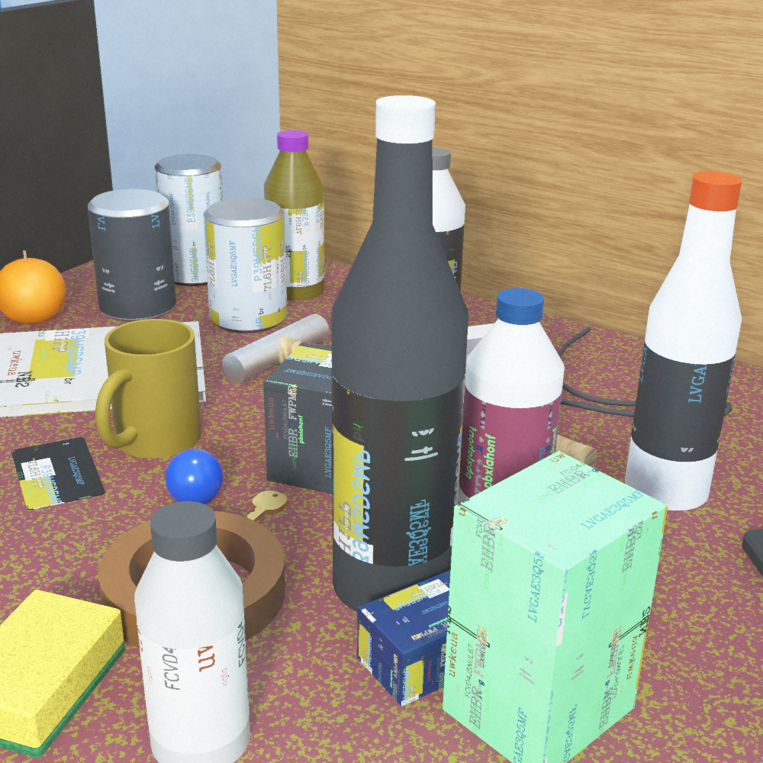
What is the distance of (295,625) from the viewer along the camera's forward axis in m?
0.64

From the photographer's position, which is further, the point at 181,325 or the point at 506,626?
the point at 181,325

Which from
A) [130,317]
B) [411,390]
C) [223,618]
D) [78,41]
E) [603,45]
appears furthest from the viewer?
[78,41]

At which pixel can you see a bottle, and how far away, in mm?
(397, 378), 574 mm

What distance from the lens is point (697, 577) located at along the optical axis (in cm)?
69.1

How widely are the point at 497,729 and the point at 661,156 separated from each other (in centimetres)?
76.9

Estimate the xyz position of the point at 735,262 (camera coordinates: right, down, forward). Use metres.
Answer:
(0.379, -0.127, 1.153)

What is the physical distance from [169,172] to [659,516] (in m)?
0.69

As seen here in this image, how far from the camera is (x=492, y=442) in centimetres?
70.9

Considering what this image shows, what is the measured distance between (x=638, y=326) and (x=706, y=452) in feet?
1.70

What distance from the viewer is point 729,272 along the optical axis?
698 millimetres

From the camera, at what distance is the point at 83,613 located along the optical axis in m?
0.60

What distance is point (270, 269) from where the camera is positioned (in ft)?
3.24

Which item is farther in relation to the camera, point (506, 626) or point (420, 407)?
point (420, 407)

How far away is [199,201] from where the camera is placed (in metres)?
1.07

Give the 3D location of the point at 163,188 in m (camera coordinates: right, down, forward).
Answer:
(-0.215, -0.191, 1.064)

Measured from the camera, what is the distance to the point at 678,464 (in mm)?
742

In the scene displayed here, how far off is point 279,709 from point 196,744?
2.45 inches
